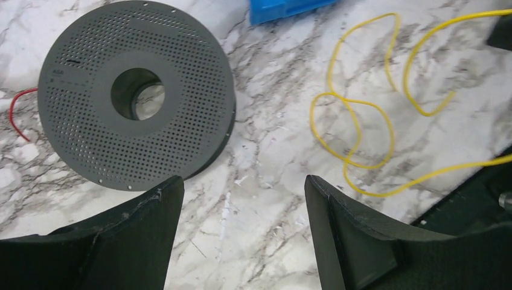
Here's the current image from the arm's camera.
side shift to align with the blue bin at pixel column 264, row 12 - Right 1.6 cm.
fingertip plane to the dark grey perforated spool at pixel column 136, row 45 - 17.3 cm.
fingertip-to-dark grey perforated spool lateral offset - Left 11.8 cm.
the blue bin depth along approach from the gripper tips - 23.0 cm.
